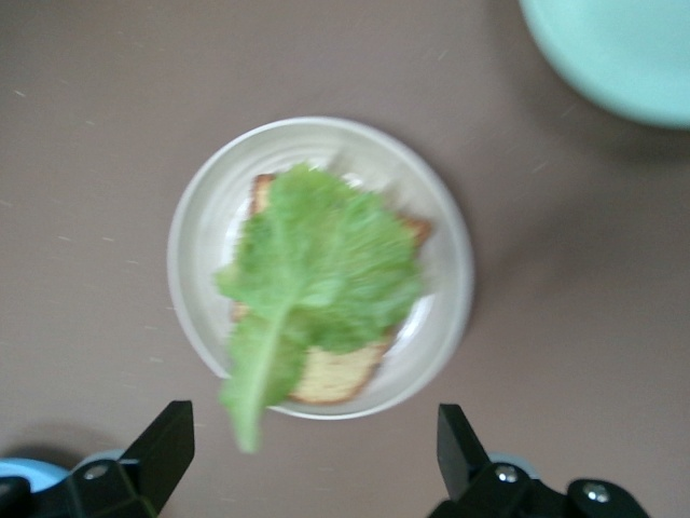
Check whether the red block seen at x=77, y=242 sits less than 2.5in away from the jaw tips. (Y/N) No red block visible.
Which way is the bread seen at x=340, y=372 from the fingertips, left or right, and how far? Right: 0.3in.
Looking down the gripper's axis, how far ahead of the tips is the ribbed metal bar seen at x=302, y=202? Not in the image.
